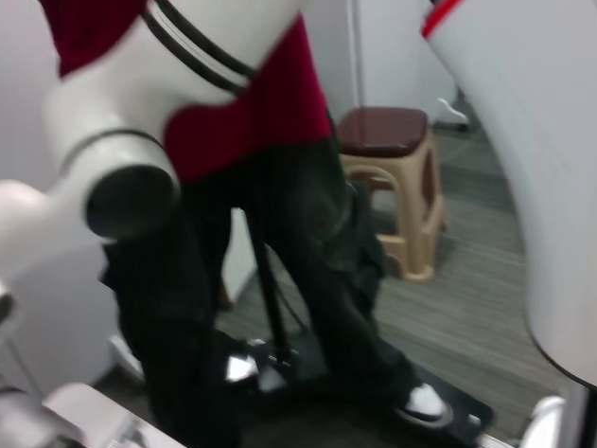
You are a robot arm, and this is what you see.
Input: Let me know the depth of point <375, 278>. Measure in feet. A rough figure will do. Tell me briefly.
Output: Estimated at 4 feet.
Input: Compute the norm of the vector from point <375, 32> to point <327, 267>. Measure in feet. A rough figure will do. Answer in a sentence.
Output: My estimate is 4 feet.
Input: What is the distance between point <497, 331> and point <14, 153>, measured point to point, in feet? A rough figure will do. Tell me briefly.
Output: 4 feet or so.
Input: So how far away from us is point <375, 32> in this picture, in feet? A rough figure will do. Tell me briefly.
Output: Estimated at 7 feet.
Input: Find the distance between point <14, 153> and the camera. Measure in feet. A rough figure will do. Tell me briefly.
Output: About 4 feet from the camera.
